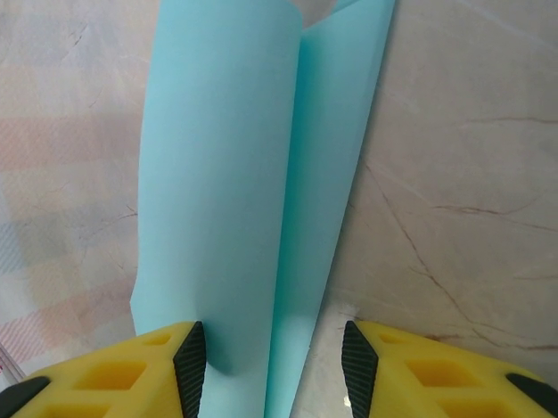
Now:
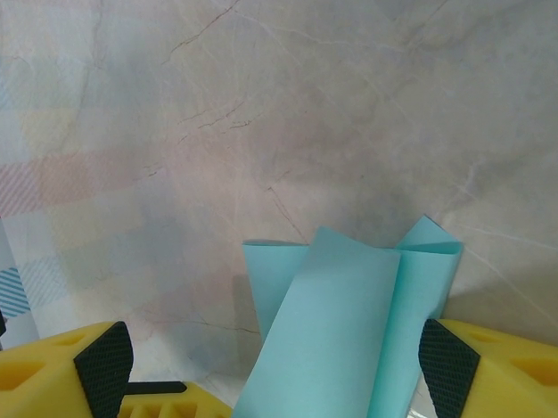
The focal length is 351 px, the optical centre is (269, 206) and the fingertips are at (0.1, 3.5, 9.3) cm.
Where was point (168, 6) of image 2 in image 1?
out of view
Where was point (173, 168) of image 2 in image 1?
[97, 21]
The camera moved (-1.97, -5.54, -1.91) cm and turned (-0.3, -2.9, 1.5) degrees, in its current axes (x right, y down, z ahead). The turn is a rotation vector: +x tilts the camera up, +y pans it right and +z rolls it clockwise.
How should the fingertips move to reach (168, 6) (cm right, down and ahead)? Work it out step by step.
Match in image 1: out of view, so can't triangulate
Depth ≈ 13.3 cm
Right of the camera = (x - centre x) · depth / focal length = (168 - 269) · 13.3 / 351 = -3.8 cm
Down from the camera = (y - centre y) · depth / focal length = (6 - 206) · 13.3 / 351 = -7.6 cm
From the fingertips = (right, down, depth) - fingertips = (-3.8, -7.6, 13.3) - (0.1, 3.5, 9.3) = (-3.9, -11.1, 4.0) cm
Between the fingers? no
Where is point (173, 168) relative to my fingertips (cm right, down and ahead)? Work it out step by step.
Match in image 1: (97, 21)
Lens distortion: small
Without the rotation = (97, 21) rotated by (0.3, 2.9, -1.5) degrees = (113, 27)
Disparity in y = 27 - 168 = -141 px
Pixels from centre = 27 - 206 = -179 px
Depth = (focal length · move down - pixels from centre · move ahead) / disparity = (351 · (-5.54) - (-179) · (-1.91)) / (-141) = (-1944.54 - 341.89) / (-141) = -2286.43 / (-141) = 16.2 cm
Right of the camera = (x - centre x) · depth / focal length = (173 - 269) · 16.2 / 351 = -4.4 cm
Down from the camera = (y - centre y) · depth / focal length = (168 - 206) · 16.2 / 351 = -1.8 cm
From the fingertips = (right, down, depth) - fingertips = (-4.4, -1.8, 16.2) - (0.1, 3.5, 9.3) = (-4.5, -5.3, 6.9) cm
Between the fingers? no
